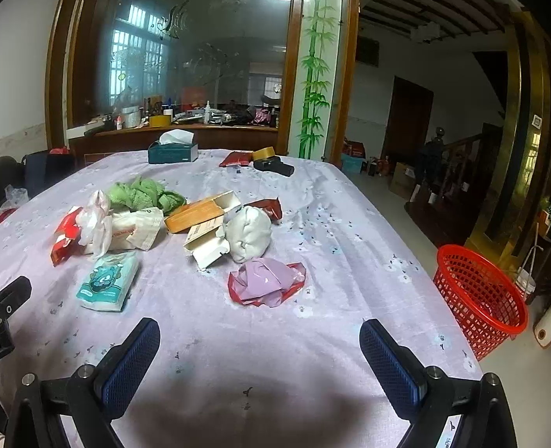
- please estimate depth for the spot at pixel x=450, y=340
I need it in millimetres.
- roughly 184 millimetres
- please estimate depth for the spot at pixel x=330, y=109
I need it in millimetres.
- roughly 1096 millimetres
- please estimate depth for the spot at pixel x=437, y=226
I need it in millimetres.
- roughly 2287 millimetres
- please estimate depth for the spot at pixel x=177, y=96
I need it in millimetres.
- roughly 1036 millimetres
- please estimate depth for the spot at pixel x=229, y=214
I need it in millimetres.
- roughly 276 millimetres
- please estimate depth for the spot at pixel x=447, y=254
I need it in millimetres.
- roughly 335 millimetres
